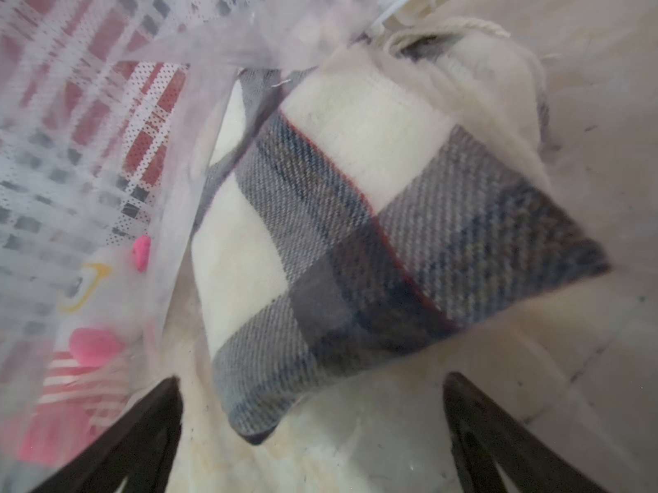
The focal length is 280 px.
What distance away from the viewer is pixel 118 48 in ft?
1.280

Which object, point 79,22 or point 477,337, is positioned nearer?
point 477,337

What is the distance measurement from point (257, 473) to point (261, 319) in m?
0.102

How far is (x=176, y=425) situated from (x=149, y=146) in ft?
1.614

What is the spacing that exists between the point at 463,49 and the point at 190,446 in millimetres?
272

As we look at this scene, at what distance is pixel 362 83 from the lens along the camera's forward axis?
120 millimetres

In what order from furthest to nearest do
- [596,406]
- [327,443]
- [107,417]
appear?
[107,417] → [327,443] → [596,406]

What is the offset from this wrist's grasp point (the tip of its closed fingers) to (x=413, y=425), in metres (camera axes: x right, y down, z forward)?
(0.043, 0.022, 0.026)

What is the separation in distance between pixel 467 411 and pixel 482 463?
1.4 cm

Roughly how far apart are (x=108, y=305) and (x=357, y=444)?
24.2 centimetres

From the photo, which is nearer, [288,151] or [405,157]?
[405,157]

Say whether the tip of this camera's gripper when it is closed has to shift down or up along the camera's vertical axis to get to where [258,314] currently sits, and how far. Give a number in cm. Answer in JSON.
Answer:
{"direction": "up", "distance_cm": 2.3}

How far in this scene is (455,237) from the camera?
83 mm

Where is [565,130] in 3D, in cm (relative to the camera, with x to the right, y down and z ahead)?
(10.7, -4.9, 13.4)

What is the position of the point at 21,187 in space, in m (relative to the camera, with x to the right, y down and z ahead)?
(-0.445, -0.079, 0.362)

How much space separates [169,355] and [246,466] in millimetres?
142

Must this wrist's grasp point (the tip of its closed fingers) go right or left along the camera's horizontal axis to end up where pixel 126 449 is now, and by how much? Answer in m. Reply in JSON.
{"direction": "left", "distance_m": 0.044}

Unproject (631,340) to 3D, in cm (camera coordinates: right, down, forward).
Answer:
(9.7, 2.8, 9.8)

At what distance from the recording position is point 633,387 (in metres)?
0.093

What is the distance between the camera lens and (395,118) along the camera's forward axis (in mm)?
107

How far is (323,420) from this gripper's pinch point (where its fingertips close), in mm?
61

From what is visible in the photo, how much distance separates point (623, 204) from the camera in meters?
0.112

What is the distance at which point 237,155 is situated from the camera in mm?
170

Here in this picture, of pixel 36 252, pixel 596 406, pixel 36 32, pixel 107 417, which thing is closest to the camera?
pixel 596 406

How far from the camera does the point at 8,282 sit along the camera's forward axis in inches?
14.93

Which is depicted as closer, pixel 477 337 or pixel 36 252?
pixel 477 337

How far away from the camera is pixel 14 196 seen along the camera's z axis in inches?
14.17
